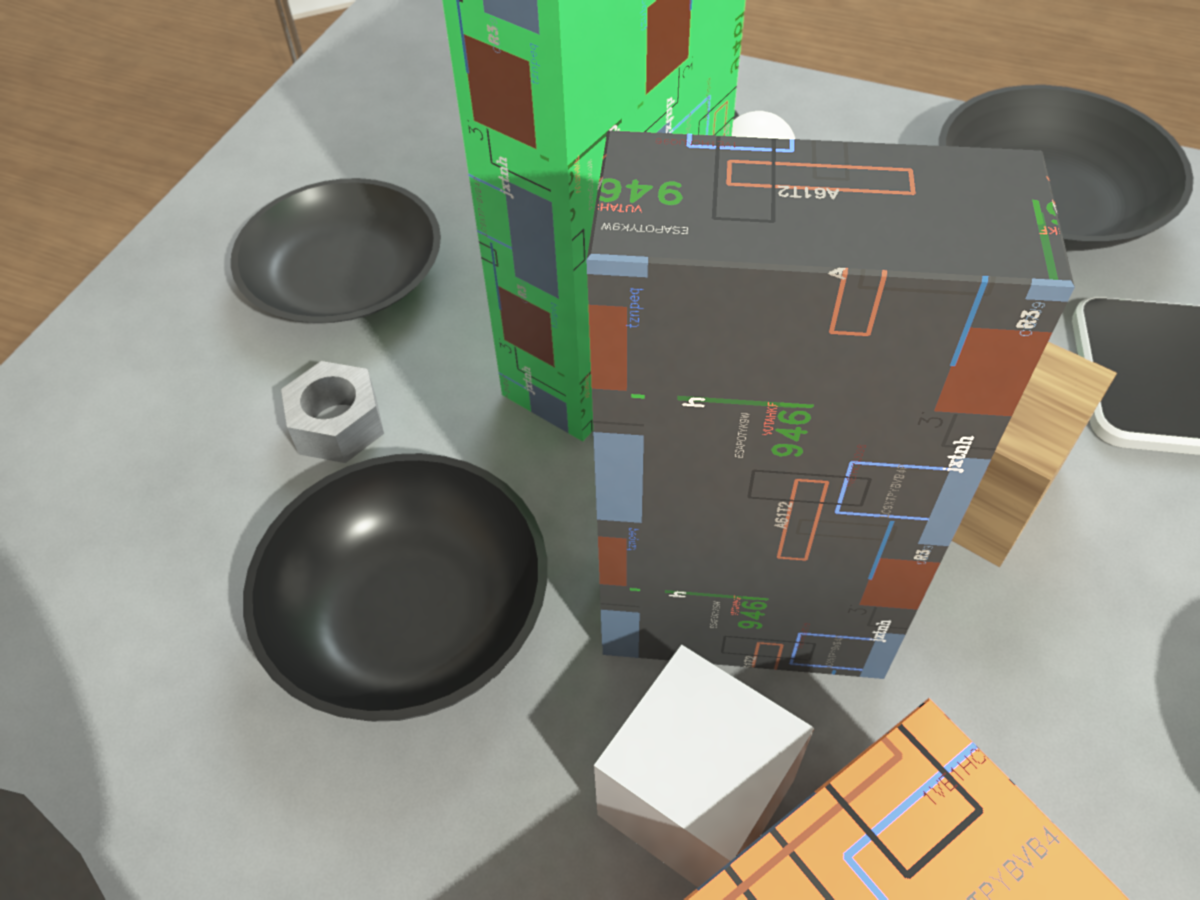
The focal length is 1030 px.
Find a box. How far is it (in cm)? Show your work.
Location: (802, 382)
Opposite edges: (592, 397), (1010, 416)
Span in the image = sqrt((1010 - 592)^2 + (416 - 397)^2) = 418 px
True span ≈ 8.9 cm
Distance = focal length * true span / span in the image = 1030 * 8.9 / 418 = 21.9 cm
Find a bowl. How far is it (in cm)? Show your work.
Location: (395, 587)
Opposite edges: (256, 657), (534, 518)
Span in the image = sqrt((534 - 256)^2 + (657 - 518)^2) = 311 px
True span ≈ 9.4 cm
Distance = focal length * true span / span in the image = 1030 * 9.4 / 311 = 31.1 cm
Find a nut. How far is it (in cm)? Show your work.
Location: (323, 396)
Opposite edges: (286, 423), (376, 401)
Span in the image = sqrt((376 - 286)^2 + (423 - 401)^2) = 93 px
True span ≈ 3.3 cm
Distance = focal length * true span / span in the image = 1030 * 3.3 / 93 = 36.5 cm
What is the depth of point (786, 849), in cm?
23.8
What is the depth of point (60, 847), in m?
0.14
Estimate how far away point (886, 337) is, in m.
0.20
